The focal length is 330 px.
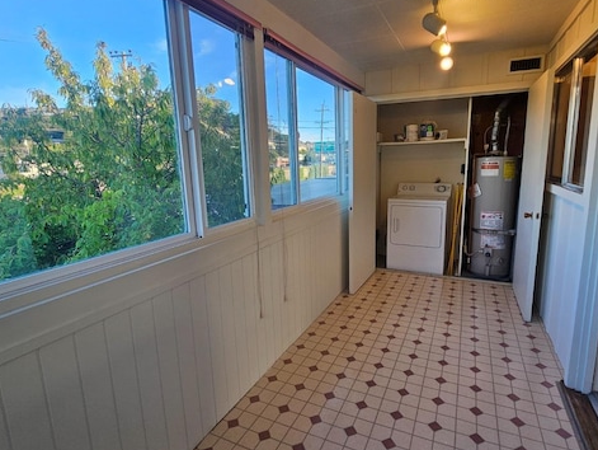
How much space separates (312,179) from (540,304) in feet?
7.24

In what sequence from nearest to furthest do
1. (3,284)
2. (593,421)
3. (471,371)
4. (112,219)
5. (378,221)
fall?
(3,284) → (112,219) → (593,421) → (471,371) → (378,221)

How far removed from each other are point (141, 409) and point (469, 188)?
359 cm

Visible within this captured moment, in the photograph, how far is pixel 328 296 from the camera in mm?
3083

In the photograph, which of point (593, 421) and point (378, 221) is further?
point (378, 221)

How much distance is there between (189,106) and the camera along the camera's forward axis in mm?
1558

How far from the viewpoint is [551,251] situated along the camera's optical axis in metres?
2.46

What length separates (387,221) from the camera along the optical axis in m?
3.88

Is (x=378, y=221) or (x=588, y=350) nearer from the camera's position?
(x=588, y=350)

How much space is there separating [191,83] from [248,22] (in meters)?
0.56

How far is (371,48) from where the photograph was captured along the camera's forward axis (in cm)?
290

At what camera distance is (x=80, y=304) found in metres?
1.14

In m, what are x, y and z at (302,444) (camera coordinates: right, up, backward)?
(0.02, -1.06, -1.62)

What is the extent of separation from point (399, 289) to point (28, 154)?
3.11 m

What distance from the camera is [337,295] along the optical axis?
10.8 feet

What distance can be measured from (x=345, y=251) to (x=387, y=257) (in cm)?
83

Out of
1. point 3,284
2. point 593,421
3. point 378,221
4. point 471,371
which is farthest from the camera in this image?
point 378,221

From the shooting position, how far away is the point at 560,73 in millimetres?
2554

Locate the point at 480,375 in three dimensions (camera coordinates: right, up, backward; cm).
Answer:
(113, -94, -202)

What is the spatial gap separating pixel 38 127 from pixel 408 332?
98.3 inches

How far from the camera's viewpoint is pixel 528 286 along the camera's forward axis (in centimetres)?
258

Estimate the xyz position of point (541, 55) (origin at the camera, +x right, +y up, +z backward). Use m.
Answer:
(2.16, 1.50, -2.86)

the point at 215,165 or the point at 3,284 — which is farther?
the point at 215,165
